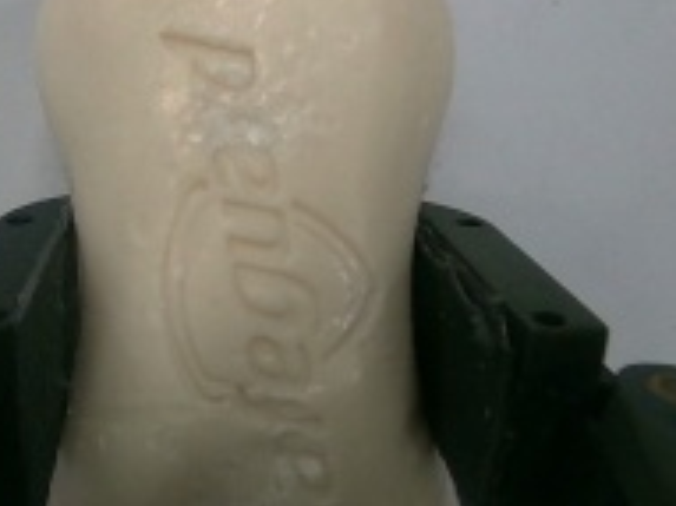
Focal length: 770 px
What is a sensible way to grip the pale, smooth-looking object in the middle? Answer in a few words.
Gently, at its narrow waist
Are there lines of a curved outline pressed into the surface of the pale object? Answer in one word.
Yes
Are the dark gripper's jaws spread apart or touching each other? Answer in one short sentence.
The jaws are spread apart, one on each side of the pale object.
How far away does the soap at pixel (260,295) sit from the point where this was shot (m)? Answer in JSON.
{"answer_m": 0.079}
Straight-line distance, the spot at pixel (1,337) to the soap at pixel (260,295) (m)? Answer in JSON.
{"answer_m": 0.026}
please estimate depth for the spot at pixel (1,260)
Measure in m. Answer in JSON.
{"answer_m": 0.079}
